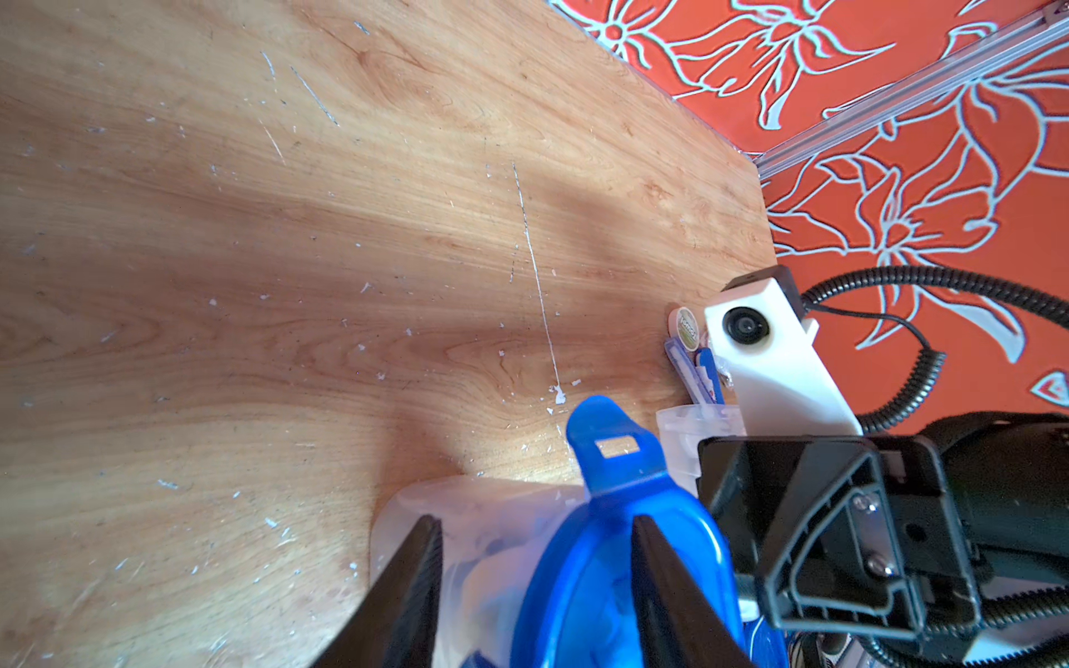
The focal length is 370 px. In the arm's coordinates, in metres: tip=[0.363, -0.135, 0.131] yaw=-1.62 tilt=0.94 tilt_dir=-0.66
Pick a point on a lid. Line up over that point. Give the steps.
Lid: at (584, 578)
Where the gripper would land: (540, 535)
Offset right in the image ≈ 0.006 m
Offset up in the image ≈ -0.008 m
Image right, in the arm's axes = (cos(yaw), sin(yaw)) = (cos(-1.62), sin(-1.62)) = (-0.049, -0.999)
Image up, in the arm's axes = (-sin(yaw), cos(yaw)) = (0.999, -0.049)
Move = offset right × image right + offset up × image up = 0.006 × (-0.049, -0.999) + (-0.008) × (0.999, -0.049) = (-0.008, -0.006) m
Goal = tip + move = (0.363, -0.135) + (-0.008, -0.006) = (0.355, -0.141) m
Length of the move = √((-0.008)² + (-0.006)²) = 0.010 m
Lined up before the move (within 0.02 m)? 0.010 < 0.02, so yes
